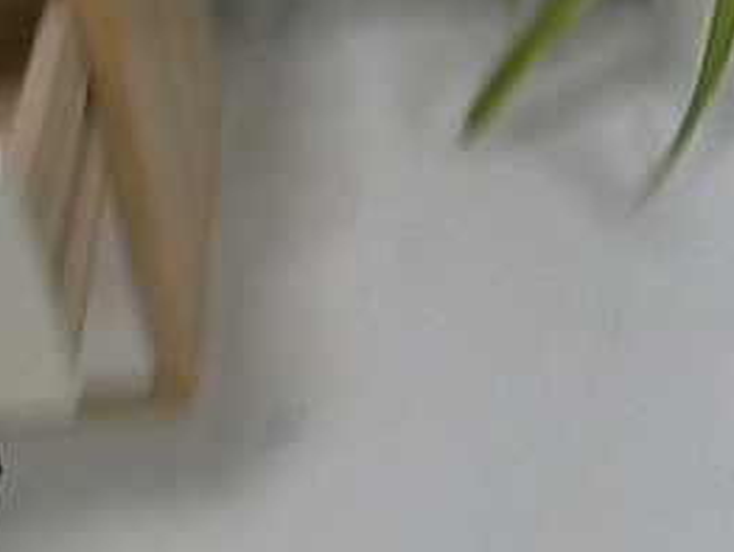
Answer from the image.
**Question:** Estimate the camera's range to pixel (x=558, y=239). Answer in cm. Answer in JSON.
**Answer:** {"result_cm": 51.4}

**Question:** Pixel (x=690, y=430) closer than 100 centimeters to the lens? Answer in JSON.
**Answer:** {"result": true}

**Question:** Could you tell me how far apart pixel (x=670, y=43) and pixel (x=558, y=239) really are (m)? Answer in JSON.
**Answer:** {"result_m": 0.150}

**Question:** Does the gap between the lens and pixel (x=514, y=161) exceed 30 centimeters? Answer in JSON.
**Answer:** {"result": true}

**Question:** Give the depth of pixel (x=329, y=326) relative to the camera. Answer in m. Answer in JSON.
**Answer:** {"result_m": 0.479}

